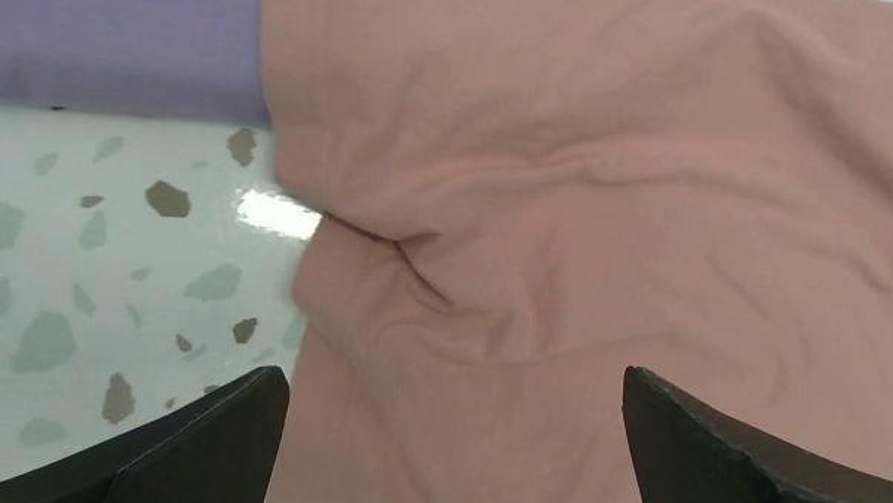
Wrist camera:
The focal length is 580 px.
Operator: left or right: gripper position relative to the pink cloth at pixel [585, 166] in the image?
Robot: left
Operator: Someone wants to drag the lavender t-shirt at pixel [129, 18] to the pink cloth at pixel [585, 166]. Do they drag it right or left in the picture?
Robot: right
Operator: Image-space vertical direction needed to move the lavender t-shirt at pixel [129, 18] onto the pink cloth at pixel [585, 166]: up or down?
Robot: down
